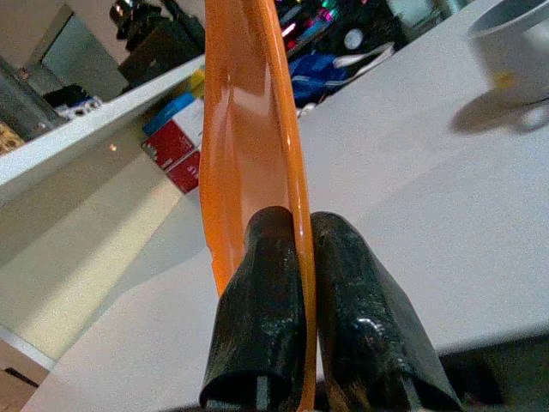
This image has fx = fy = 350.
is the camera less than 0.3m away from the spot at <522, 324>
True or false?
true
Please determine how far apart the spot at <24, 85> and the spot at <15, 395> are. (Unit: metres)
0.551m
Give me the range from the camera to the spot at <15, 395>. (Unit: metres)
0.580m
depth of the spot at <165, 36>
(Unit: metres)
1.013m
